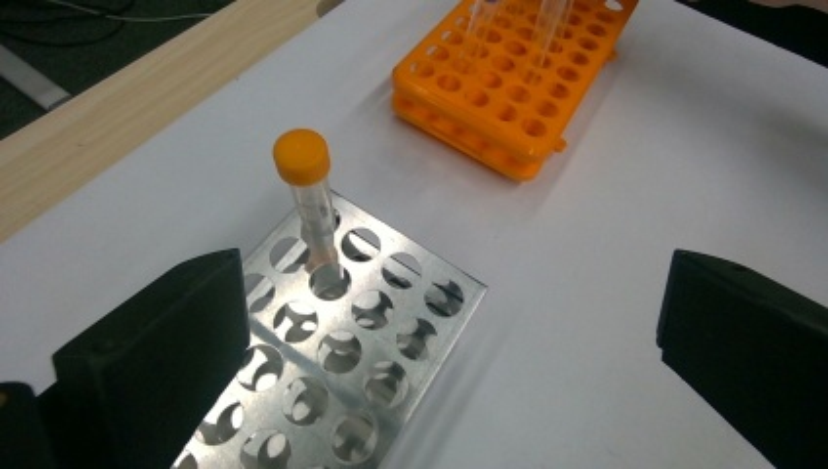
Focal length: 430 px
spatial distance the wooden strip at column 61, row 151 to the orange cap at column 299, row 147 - 27.4 cm
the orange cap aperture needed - 2.0 cm
